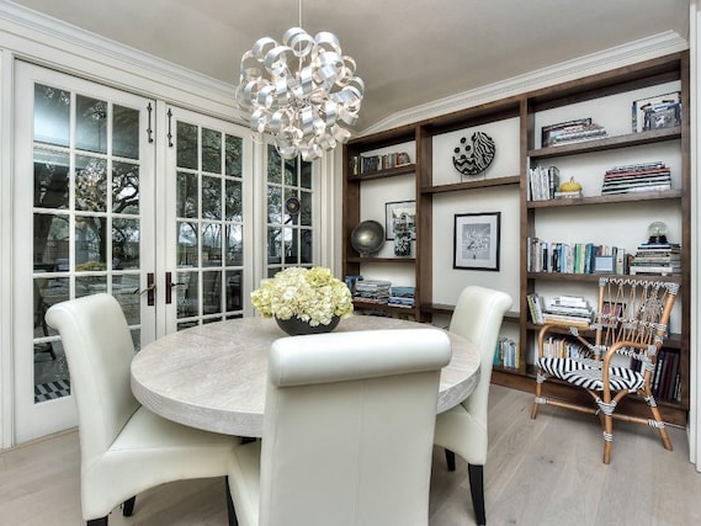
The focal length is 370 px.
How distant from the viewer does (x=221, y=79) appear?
9.98 ft

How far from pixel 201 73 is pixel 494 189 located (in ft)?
8.59

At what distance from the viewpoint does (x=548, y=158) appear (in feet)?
9.92

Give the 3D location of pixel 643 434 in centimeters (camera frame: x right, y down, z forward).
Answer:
(181, 106, 237)

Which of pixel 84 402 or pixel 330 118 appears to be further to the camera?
pixel 330 118

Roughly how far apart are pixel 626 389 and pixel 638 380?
4.8 inches

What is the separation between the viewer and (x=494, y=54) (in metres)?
2.73

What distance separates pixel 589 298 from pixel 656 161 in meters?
1.04

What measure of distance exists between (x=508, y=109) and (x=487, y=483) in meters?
2.79

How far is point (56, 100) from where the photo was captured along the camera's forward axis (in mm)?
2303

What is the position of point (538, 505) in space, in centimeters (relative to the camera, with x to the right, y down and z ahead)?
(84, 109, 170)

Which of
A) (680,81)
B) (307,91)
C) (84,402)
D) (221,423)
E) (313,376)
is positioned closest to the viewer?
(313,376)

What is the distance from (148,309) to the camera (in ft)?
8.96

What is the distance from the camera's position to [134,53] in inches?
101

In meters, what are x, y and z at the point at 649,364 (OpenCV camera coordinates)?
(1.73, 0.59, 2.23)

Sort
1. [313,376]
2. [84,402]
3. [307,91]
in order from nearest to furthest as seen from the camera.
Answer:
[313,376] → [84,402] → [307,91]

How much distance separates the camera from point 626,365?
2.77 meters

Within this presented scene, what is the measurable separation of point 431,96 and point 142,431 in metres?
3.35

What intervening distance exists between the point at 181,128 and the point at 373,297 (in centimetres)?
229

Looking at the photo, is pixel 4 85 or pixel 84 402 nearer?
pixel 84 402

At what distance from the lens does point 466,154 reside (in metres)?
3.42

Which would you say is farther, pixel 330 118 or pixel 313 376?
pixel 330 118

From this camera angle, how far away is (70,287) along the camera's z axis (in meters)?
2.36
